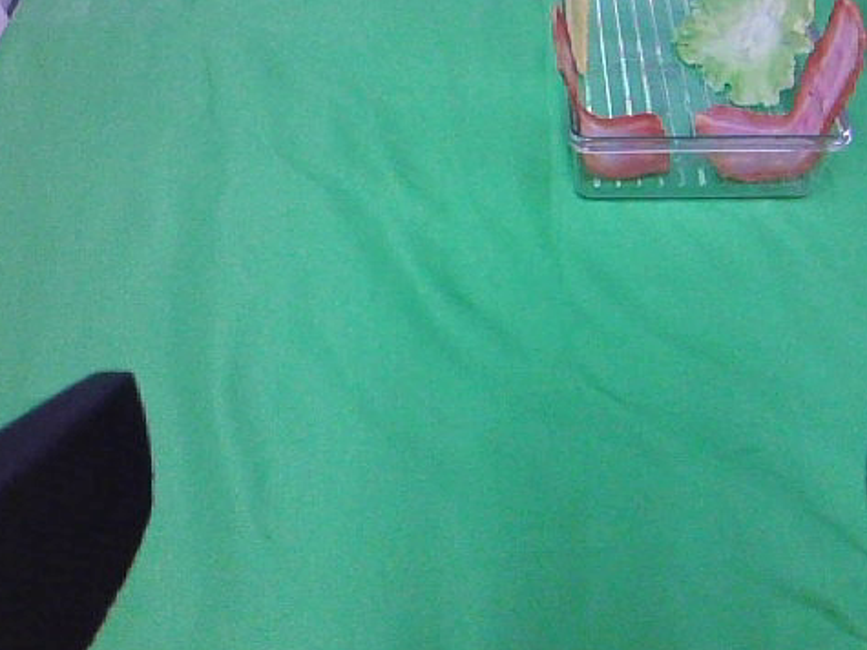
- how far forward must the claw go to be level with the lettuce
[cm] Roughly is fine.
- ~42 centimetres
